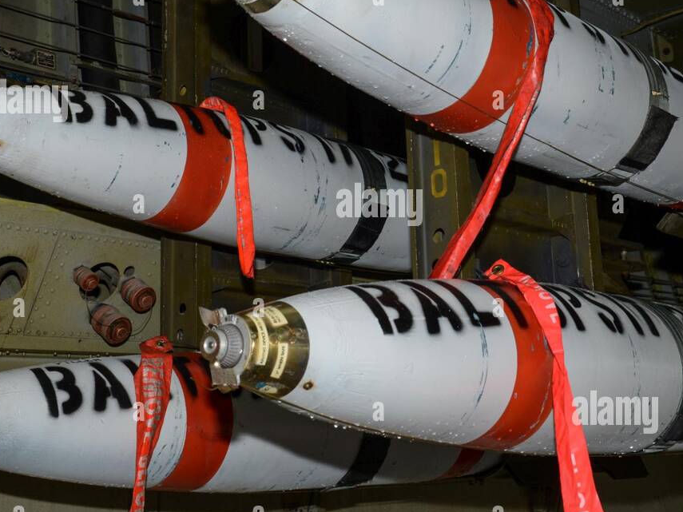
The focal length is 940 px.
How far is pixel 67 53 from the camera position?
3.68 m

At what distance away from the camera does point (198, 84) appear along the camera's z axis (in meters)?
3.70

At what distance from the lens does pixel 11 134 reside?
107 inches

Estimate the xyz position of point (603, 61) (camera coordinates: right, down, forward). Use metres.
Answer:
(0.79, -0.58, 2.78)

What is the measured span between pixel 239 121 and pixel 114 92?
2.19 ft

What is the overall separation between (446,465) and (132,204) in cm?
147

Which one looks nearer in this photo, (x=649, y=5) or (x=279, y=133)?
(x=279, y=133)

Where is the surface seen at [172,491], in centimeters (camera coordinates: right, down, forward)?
(-62, 86, 348)

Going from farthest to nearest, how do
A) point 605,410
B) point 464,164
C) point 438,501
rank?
point 438,501 → point 464,164 → point 605,410

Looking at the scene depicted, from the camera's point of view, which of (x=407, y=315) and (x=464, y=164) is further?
(x=464, y=164)

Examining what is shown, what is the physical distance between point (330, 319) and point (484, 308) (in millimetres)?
481

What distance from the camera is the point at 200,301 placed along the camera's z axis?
349 cm

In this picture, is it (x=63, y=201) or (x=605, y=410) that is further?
(x=63, y=201)

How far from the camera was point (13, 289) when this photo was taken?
373 centimetres

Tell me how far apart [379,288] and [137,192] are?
1132 mm

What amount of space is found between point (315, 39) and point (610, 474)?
2197 mm

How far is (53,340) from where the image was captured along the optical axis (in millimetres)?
3468

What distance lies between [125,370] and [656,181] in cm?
185

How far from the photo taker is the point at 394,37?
90.3 inches

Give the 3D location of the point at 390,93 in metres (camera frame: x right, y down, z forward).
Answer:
(0.13, -0.42, 2.44)

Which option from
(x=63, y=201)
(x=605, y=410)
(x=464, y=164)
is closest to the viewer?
(x=605, y=410)

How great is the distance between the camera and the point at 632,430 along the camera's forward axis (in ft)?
8.55

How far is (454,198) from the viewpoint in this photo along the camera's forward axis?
2.84 m
